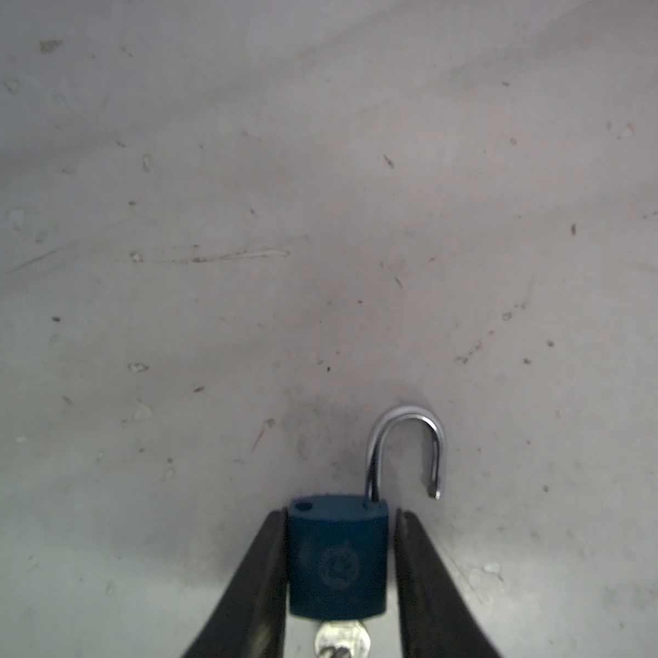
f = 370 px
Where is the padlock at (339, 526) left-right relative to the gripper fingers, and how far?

left by 0.1 cm

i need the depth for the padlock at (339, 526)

~8.7 cm

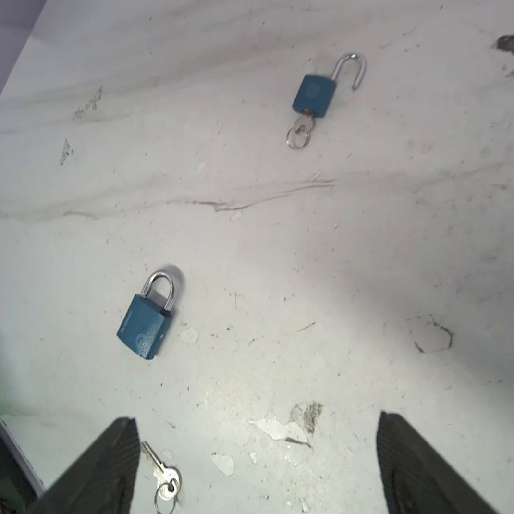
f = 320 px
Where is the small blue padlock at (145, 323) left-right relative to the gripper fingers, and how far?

left by 8.1 cm

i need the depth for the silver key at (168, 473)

~23.4 cm

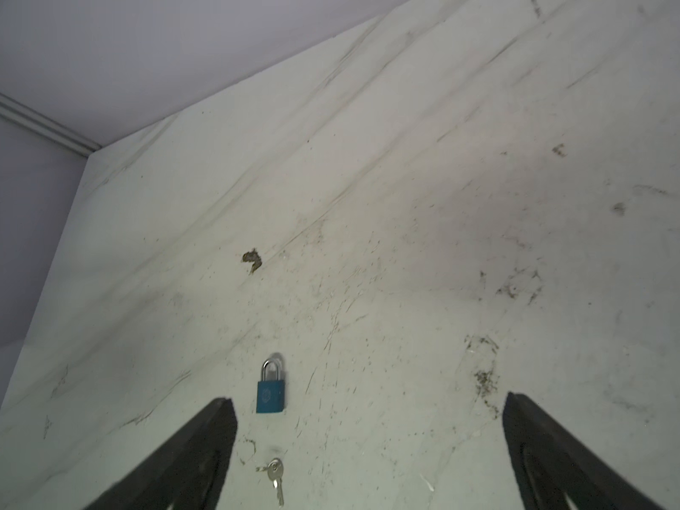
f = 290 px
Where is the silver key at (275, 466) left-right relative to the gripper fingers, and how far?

left by 7.3 cm

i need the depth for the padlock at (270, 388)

~25.1 cm

